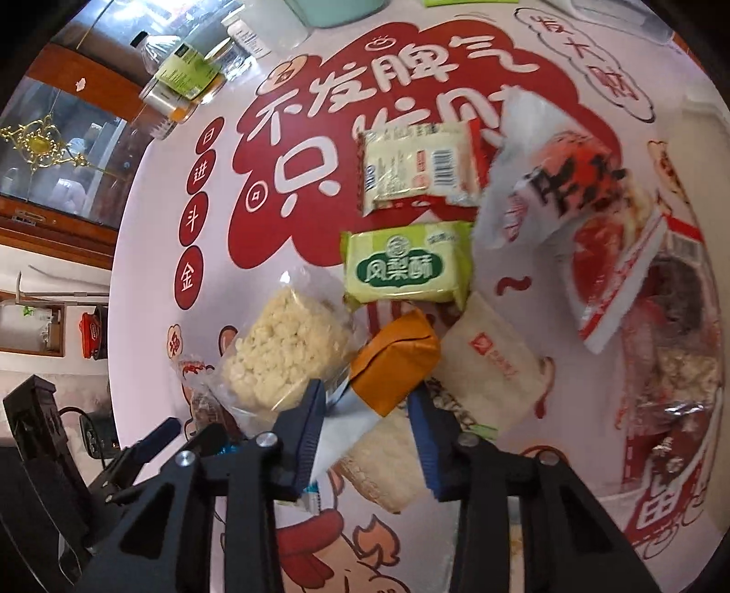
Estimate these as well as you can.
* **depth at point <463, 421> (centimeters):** 12.3
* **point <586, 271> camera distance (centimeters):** 8.7
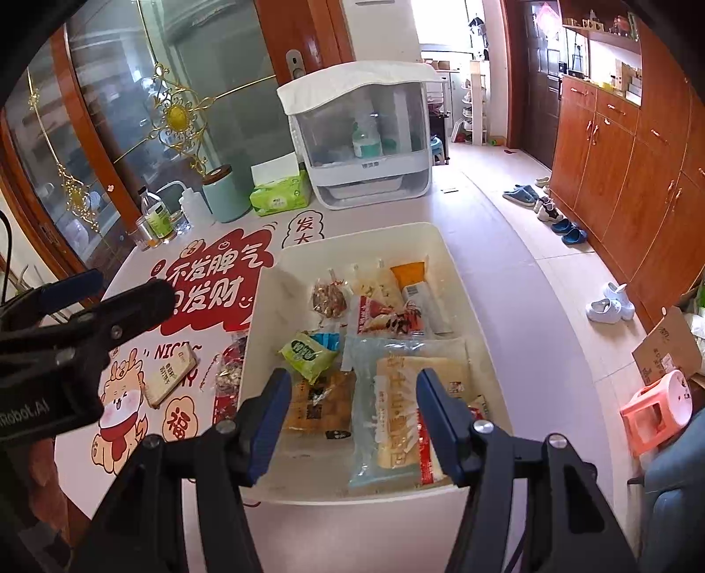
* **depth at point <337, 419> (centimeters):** 25.2
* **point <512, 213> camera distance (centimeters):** 158.4
